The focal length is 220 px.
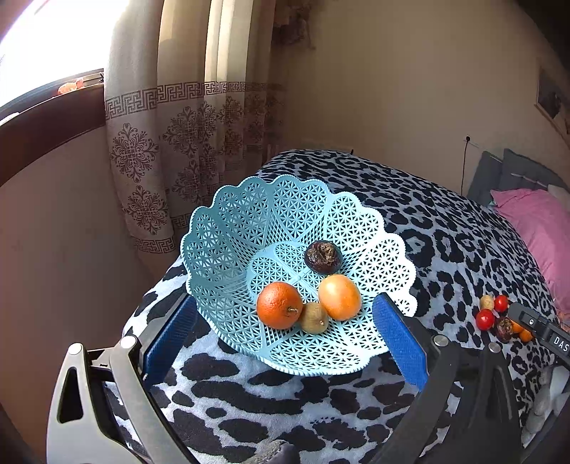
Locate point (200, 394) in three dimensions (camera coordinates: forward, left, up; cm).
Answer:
(11.6, 5.8, -11.2)

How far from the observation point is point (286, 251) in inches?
9.74

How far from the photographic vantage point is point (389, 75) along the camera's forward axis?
1138 millimetres

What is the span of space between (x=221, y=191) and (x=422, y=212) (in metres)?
0.366

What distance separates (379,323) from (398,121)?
67.20 inches

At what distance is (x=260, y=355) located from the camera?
4.90 inches

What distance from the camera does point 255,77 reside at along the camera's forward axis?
981mm

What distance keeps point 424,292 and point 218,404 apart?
0.253 metres

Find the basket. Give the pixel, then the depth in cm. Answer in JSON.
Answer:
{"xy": [227, 228], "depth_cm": 22.3}

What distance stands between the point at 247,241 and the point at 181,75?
1.656ft

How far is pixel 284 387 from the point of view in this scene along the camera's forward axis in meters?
0.136

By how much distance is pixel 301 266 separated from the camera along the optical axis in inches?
9.28

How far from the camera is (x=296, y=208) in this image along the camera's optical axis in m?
0.269

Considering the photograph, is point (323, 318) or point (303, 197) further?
point (303, 197)

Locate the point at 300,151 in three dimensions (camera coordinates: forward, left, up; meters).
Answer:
(0.527, -0.044, 0.210)

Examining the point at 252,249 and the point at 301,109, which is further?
the point at 301,109

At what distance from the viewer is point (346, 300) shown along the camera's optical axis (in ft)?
0.588
